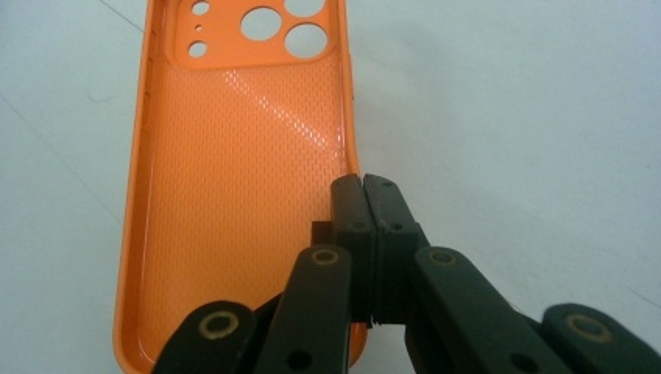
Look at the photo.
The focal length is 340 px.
Q1. the depth at pixel (190, 323)? Measure in inches.
A1. about 2.2 inches

Q2. From this vantage point, how far off is pixel (38, 276)? Measure in inches.
A2. about 7.1 inches

Q3. Find the depth of pixel (616, 137). Measure in inches.
A3. about 6.2 inches

Q4. i need the depth for pixel (454, 69)
Measure in inches.
A4. about 7.1 inches

Q5. Length of the straight line joining pixel (279, 181) and pixel (38, 276)? Measure in inches.
A5. about 5.7 inches

Q6. What depth does the camera see pixel (279, 181) at? Measure in inches.
A6. about 6.1 inches

Q7. Would you say pixel (580, 298) is behind pixel (136, 86), depth-wise, from the camera's view? Reply YES or NO.
A7. NO

Q8. Measure the straight-line distance from pixel (190, 323) to pixel (454, 69). Measure in inches.
A8. about 7.0 inches

